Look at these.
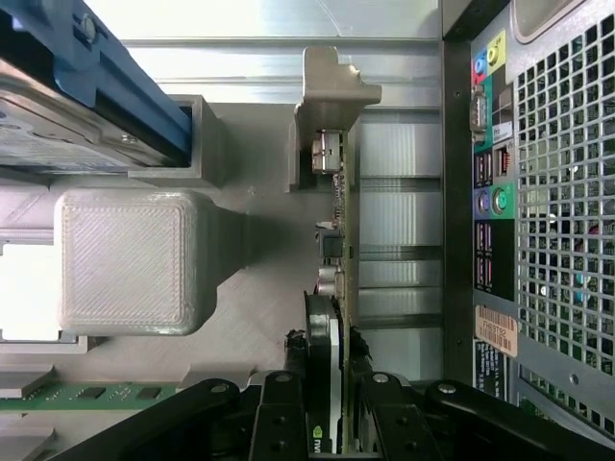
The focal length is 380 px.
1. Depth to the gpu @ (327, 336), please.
5.2 inches
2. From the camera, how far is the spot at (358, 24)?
8.5 inches
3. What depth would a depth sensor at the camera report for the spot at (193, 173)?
6.7 inches
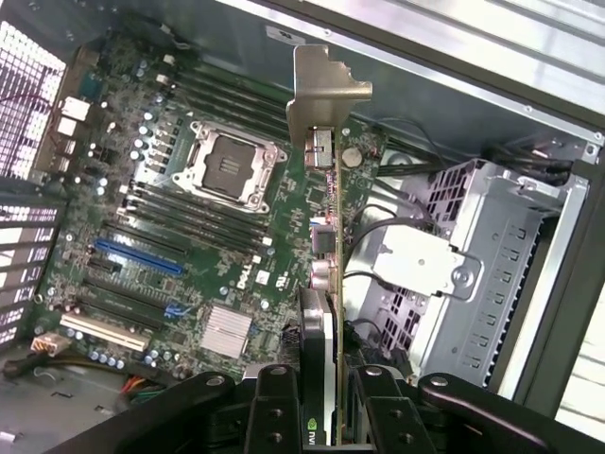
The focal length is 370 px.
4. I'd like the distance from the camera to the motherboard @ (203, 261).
14.9 inches
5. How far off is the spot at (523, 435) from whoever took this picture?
3.1 inches
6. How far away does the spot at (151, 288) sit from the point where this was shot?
14.9 inches
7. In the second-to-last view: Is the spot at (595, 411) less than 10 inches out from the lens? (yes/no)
yes
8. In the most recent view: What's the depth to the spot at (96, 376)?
14.2 inches
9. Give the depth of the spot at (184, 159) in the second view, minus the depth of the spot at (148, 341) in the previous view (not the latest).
6.4 inches
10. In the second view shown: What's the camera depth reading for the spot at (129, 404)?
12.4 inches
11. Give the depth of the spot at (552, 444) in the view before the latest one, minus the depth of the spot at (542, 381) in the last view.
-6.5 inches
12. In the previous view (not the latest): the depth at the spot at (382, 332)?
8.7 inches
